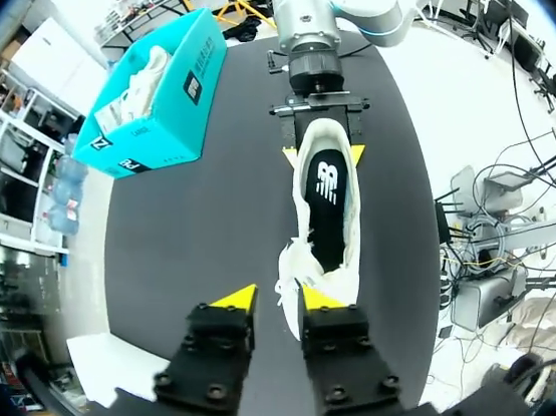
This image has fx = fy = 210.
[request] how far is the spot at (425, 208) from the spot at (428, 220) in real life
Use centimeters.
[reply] 2.0 cm.
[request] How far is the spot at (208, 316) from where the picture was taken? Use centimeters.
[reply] 8.0 cm.
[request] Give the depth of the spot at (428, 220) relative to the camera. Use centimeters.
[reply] 27.6 cm.
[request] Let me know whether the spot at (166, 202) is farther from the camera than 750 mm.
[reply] No.
